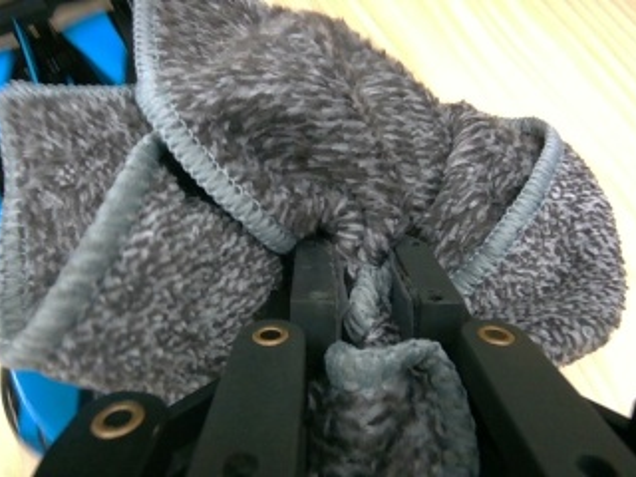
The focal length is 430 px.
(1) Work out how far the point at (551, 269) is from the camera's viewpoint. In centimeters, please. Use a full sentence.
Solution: The z-distance from the camera to the point at (551, 269) is 9.9 centimeters.
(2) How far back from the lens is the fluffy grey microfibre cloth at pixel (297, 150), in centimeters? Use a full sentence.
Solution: In this image, the depth of the fluffy grey microfibre cloth at pixel (297, 150) is roughly 10.3 centimeters.
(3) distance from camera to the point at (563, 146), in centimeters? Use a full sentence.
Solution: The point at (563, 146) has a depth from the camera of 11.4 centimeters.
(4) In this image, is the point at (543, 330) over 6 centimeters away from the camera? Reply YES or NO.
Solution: YES
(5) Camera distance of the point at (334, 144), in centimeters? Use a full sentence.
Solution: The point at (334, 144) lies at roughly 10.4 centimeters from the camera.
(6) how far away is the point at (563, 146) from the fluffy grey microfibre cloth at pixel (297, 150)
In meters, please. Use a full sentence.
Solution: The Euclidean distance from the fluffy grey microfibre cloth at pixel (297, 150) to the point at (563, 146) measures 0.071 meters.
